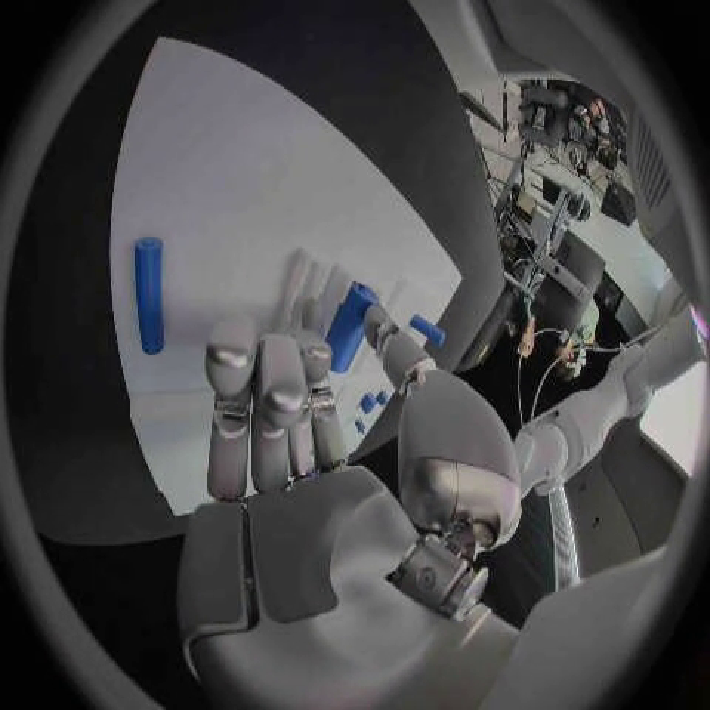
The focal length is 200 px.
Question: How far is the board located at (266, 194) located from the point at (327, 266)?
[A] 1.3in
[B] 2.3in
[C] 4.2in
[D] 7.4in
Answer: [B] 2.3in

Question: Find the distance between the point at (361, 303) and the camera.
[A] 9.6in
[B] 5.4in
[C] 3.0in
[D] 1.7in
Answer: [B] 5.4in

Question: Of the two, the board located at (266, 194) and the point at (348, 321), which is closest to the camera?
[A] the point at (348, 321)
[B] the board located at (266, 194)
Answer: [B] the board located at (266, 194)

